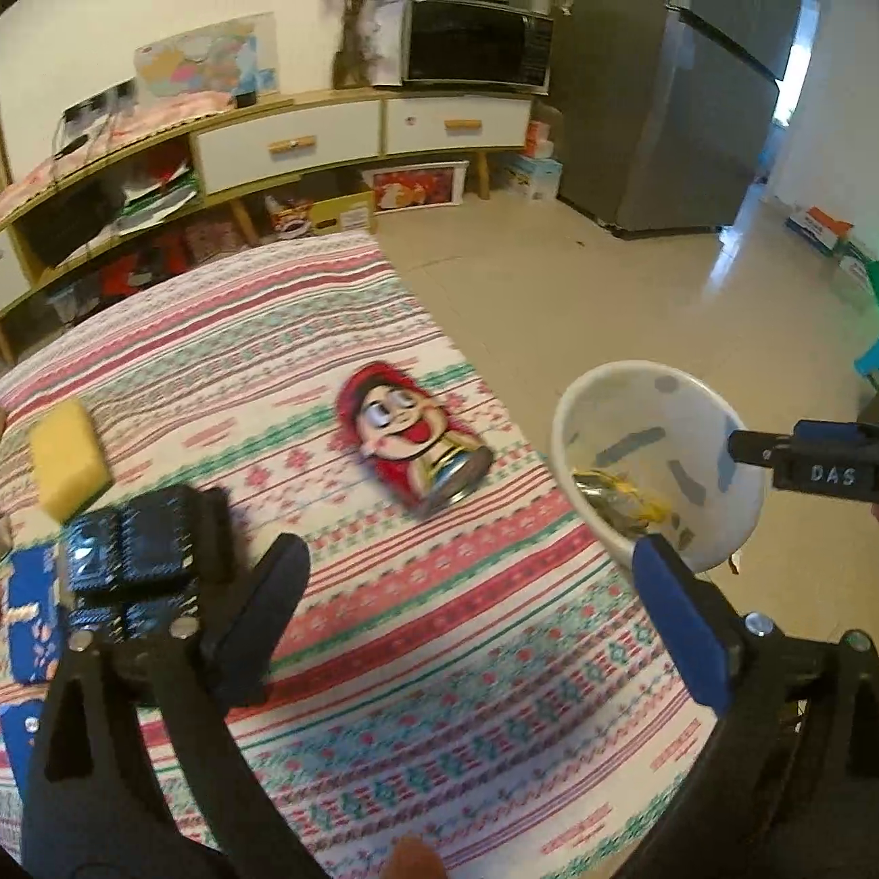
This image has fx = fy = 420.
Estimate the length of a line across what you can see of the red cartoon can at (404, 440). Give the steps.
Real size ≈ 5.1 cm
Endpoints: (372, 473), (442, 403)
Size in pixels = sqrt((442 - 372)^2 + (473 - 403)^2) = 99 px
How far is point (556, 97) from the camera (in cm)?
105.0
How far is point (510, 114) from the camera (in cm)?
98.6
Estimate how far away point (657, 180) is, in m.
1.041
